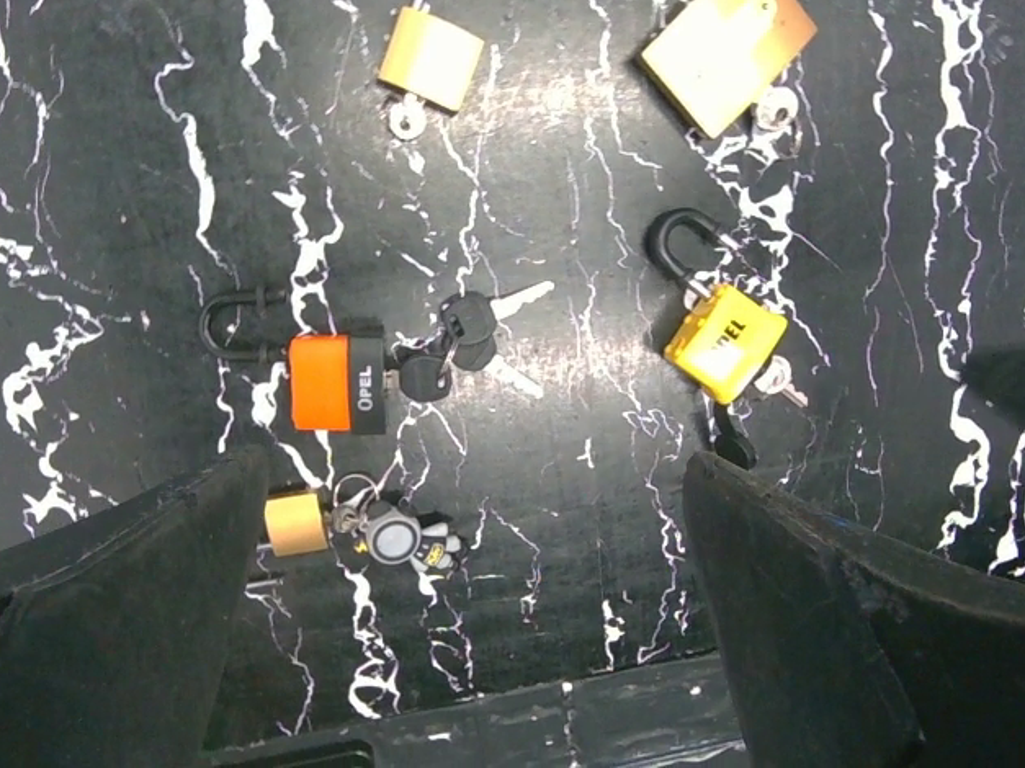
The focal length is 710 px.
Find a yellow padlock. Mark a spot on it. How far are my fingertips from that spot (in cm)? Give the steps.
Where the fingertips would meet: at (471, 466), depth ≈ 14.9 cm
Yellow padlock: at (430, 64), depth ≈ 29.1 cm
Forward = object depth - fingertip depth = 29.1 - 14.9 = 14.2 cm
Right of the fingertips ≈ -1.9 cm
Down from the fingertips ≈ -14.9 cm
Distance = √(forward² + right² + down²) = √(14.2² + (-1.9)² + (-14.9)²) = 20.7 cm
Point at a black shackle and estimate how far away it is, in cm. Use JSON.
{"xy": [685, 216], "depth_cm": 32.8}
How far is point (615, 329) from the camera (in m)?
0.345
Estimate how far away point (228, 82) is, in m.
0.294
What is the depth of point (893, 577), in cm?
7.9
